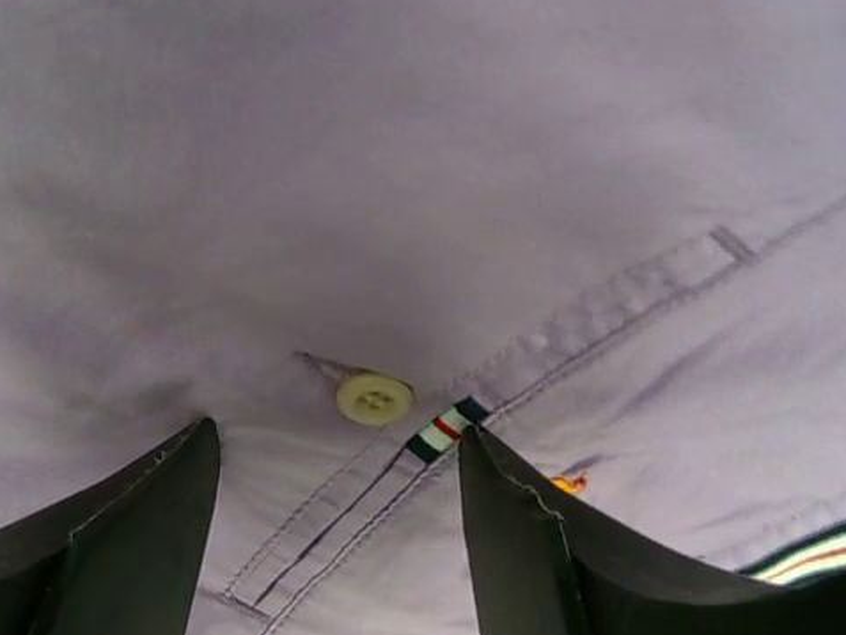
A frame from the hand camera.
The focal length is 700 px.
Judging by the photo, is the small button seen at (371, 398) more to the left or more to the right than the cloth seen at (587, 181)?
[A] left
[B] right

[A]

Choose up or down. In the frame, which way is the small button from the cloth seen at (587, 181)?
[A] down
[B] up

[A]

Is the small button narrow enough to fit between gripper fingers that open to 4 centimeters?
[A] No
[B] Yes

[B]

